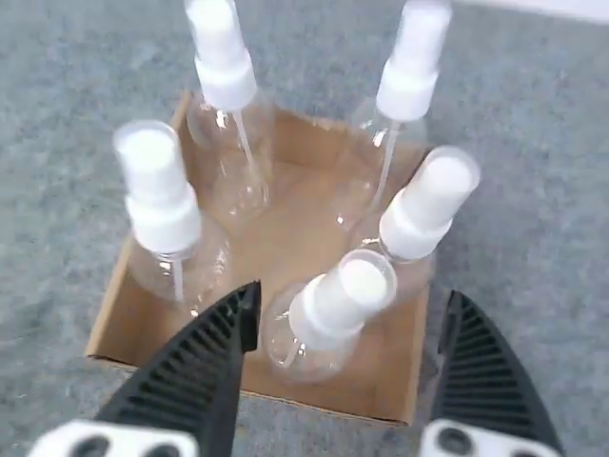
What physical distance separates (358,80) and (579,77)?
7.62 inches

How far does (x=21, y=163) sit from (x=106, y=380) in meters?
0.18

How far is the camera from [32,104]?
1.158 ft

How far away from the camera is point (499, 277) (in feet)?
0.99

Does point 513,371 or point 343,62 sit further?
point 343,62

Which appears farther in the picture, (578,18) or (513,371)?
(578,18)

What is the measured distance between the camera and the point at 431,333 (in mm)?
288

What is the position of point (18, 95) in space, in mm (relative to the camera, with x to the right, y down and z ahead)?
(-245, -111, 356)

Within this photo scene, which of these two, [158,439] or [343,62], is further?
[343,62]

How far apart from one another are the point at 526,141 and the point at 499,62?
3.24 inches

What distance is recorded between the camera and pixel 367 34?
401 millimetres

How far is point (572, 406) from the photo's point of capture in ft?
0.90

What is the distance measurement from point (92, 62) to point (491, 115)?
0.34m

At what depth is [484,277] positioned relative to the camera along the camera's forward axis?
11.88 inches

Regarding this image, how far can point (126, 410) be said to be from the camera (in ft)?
0.27

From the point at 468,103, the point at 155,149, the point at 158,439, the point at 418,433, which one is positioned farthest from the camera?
the point at 468,103

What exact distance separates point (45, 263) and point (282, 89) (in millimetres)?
225

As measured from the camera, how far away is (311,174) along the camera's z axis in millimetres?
340

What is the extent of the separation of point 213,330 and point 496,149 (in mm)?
301

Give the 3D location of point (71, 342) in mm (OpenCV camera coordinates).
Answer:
(-150, 70, 268)

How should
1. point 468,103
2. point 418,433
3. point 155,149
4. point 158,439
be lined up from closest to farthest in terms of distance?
point 158,439
point 155,149
point 418,433
point 468,103

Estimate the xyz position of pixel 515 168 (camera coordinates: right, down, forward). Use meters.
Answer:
(0.157, -0.047, 0.334)

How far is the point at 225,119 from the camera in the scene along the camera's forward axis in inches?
8.67
